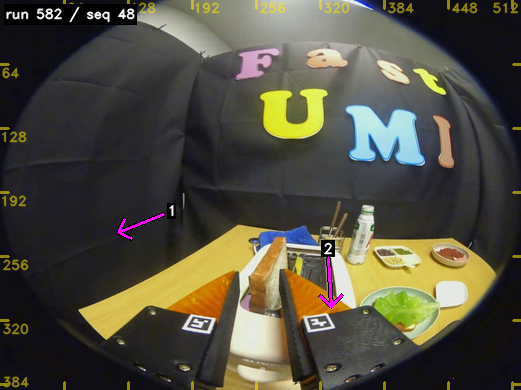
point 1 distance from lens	60 centimeters
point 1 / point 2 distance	87 centimeters
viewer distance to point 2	8 centimeters
